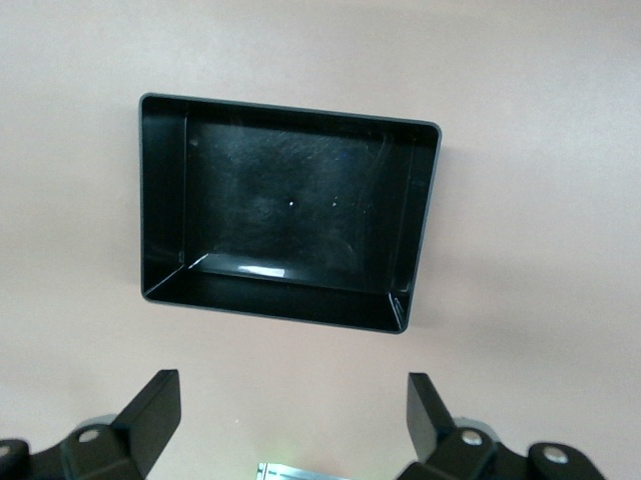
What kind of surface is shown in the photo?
It is a plain, smooth, pale beige surface.

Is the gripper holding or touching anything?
No, the gripper is open and isn't holding or touching anything.

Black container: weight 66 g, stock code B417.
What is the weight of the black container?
66 g

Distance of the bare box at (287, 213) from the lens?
52.8 cm

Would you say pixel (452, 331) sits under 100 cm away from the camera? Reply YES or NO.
YES

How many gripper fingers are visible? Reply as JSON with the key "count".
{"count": 2}

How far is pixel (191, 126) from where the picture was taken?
50.6 cm

